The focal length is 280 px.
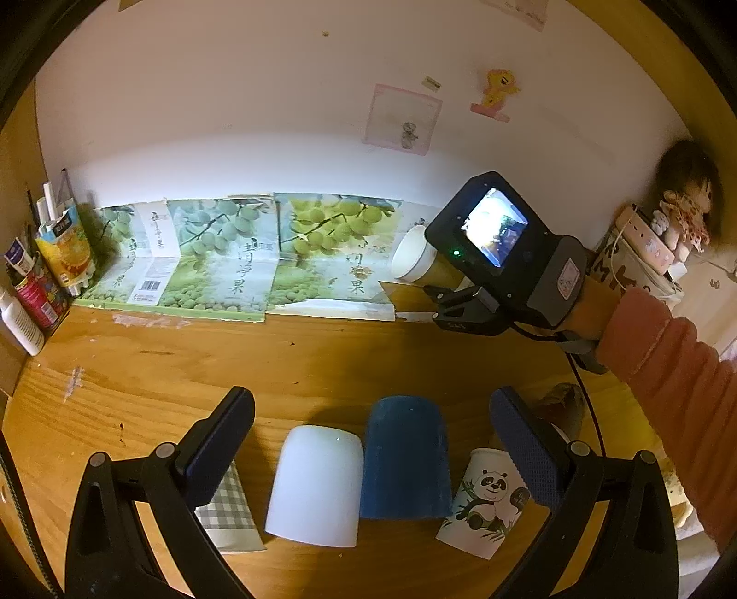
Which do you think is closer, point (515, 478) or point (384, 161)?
point (515, 478)

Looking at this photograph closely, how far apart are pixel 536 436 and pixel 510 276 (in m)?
0.141

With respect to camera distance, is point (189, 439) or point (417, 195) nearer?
point (189, 439)

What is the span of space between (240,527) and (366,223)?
0.343m

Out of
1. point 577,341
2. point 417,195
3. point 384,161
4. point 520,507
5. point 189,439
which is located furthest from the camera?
point 417,195

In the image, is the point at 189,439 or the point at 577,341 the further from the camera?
the point at 577,341

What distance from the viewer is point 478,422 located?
265mm

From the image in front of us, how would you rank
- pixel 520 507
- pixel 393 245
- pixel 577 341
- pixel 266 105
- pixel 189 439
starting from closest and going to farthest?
pixel 189 439 → pixel 520 507 → pixel 577 341 → pixel 266 105 → pixel 393 245

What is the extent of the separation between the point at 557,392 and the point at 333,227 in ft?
1.075

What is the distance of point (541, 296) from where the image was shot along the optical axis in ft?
0.582

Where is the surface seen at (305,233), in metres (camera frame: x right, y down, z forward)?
(-0.084, -0.096, 0.355)

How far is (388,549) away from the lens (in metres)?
0.173

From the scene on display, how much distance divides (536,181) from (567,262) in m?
0.190

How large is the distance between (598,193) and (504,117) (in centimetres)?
21.3

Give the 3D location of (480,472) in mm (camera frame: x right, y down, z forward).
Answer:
(88, 130, 184)

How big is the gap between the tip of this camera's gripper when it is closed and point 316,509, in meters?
0.106

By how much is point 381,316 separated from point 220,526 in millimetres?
276

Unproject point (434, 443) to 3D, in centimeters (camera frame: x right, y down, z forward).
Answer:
(5.0, 10.4, 19.5)

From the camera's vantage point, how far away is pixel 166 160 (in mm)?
240

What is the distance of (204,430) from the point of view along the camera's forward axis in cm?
7.6

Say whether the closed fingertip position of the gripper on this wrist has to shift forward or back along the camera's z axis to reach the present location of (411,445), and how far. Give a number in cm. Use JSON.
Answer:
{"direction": "forward", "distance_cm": 5.9}

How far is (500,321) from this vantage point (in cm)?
21.4

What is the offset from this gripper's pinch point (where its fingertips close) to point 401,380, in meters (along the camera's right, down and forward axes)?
(0.034, 0.041, 0.157)

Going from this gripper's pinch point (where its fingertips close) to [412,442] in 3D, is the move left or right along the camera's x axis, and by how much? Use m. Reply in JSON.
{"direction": "right", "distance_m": 0.032}

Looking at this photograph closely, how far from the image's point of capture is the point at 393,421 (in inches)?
8.00

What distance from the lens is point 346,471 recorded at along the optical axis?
175 mm

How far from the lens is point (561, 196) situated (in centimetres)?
31.3
